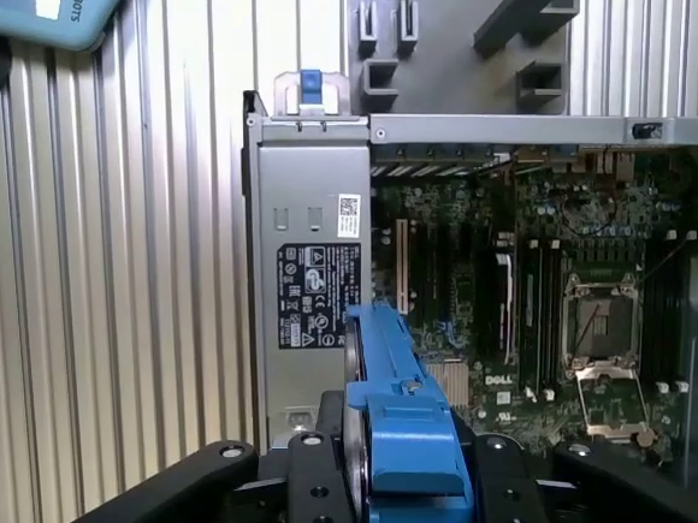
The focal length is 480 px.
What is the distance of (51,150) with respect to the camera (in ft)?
1.388

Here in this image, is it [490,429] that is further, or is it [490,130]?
[490,429]

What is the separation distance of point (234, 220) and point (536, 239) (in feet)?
0.912

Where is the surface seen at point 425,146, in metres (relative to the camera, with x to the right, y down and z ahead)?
(0.048, -0.073, 0.302)

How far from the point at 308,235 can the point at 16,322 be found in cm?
32.5

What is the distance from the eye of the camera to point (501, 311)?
372 millimetres

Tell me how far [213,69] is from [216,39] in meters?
0.027

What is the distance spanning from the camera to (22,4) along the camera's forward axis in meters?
0.387

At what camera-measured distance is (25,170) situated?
42.2 centimetres

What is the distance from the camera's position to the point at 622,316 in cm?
45.2

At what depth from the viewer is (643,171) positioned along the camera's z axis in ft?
1.450

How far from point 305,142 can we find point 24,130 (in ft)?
0.992

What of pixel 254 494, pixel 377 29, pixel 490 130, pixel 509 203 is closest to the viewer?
pixel 254 494

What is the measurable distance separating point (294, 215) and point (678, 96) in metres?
0.428

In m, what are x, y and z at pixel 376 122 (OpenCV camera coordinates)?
(0.016, -0.081, 0.276)

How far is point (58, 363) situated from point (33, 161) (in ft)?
0.606

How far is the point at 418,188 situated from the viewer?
0.429 meters

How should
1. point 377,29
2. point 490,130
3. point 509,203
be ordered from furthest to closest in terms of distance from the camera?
1. point 377,29
2. point 509,203
3. point 490,130

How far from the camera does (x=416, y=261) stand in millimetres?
433

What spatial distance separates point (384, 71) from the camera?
41.4cm

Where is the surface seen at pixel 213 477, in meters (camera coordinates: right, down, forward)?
(-0.028, 0.044, 0.096)

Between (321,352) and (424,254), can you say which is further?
(424,254)
